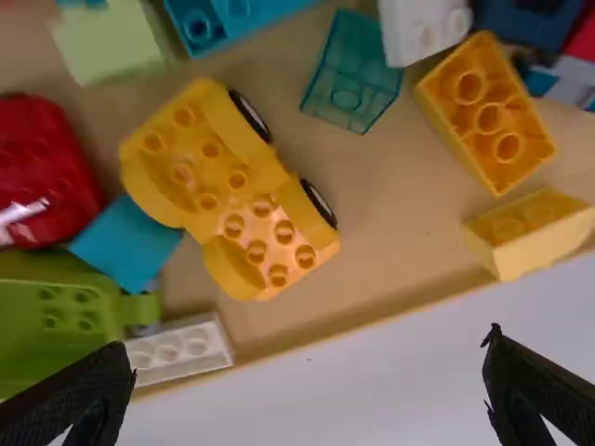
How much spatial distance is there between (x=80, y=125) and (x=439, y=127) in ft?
0.54

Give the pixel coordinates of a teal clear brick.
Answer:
(351, 74)

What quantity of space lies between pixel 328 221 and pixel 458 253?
0.09 m

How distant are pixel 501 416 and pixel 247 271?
0.368ft

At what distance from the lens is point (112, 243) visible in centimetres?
15.4

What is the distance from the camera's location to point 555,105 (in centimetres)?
17.6

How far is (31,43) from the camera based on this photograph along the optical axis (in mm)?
153

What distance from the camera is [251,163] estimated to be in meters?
0.15

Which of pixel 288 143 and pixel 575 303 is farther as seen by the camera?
pixel 575 303

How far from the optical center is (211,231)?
0.532 feet

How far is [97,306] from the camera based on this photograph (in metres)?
0.17

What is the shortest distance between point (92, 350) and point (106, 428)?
0.12m

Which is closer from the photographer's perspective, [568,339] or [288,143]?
[288,143]

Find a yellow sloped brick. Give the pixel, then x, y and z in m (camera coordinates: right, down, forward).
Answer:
(530,231), at (0.103, 0.002, 0.165)

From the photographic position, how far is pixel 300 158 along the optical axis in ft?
0.58

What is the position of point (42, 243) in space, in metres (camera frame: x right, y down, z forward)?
(-0.112, 0.007, 0.152)

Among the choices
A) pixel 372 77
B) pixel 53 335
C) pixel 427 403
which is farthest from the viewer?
pixel 427 403

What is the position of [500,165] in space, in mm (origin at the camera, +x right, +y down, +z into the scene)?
(88, -27, 162)

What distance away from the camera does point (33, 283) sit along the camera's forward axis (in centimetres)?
14.1
